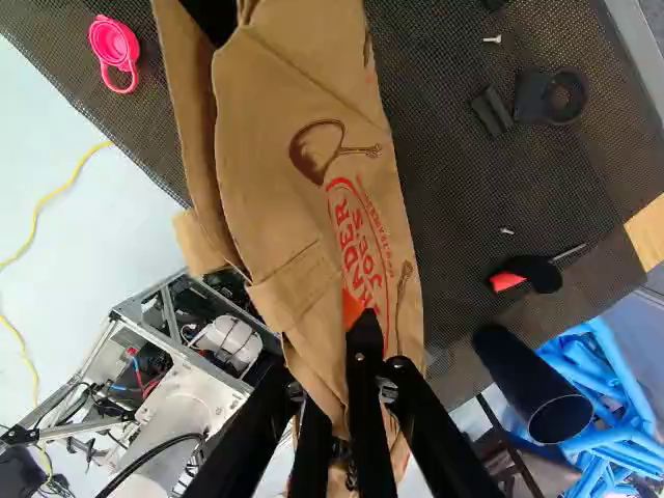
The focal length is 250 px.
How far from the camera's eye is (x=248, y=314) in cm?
82.1

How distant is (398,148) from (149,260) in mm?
1198

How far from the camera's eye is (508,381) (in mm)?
363

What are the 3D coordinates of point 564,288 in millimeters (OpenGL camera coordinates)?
(395, -53, -433)

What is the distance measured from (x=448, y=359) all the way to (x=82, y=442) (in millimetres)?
1069

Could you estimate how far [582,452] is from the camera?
3.898 feet

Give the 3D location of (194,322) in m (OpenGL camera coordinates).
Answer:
(-0.433, -0.186, -0.725)

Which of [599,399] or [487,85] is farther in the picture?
[599,399]

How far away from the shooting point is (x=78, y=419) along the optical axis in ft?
2.413

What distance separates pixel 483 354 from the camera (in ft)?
1.407

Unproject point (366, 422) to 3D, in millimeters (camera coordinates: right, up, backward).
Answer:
(10, -64, -97)

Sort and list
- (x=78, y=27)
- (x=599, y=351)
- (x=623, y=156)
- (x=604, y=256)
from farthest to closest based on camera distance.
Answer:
(x=599, y=351) > (x=604, y=256) > (x=623, y=156) > (x=78, y=27)

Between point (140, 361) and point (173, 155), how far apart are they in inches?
24.81

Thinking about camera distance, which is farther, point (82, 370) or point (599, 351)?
point (599, 351)

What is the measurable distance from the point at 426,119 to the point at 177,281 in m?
0.779

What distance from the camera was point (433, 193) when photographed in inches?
14.90

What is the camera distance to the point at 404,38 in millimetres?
313

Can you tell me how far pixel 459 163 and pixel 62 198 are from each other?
1483mm

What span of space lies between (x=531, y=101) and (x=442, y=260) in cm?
25.3

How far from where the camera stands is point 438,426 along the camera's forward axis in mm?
94

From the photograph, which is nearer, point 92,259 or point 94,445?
point 94,445

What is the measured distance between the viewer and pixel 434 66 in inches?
12.75

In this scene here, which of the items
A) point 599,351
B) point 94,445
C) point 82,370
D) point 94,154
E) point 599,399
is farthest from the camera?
point 599,399
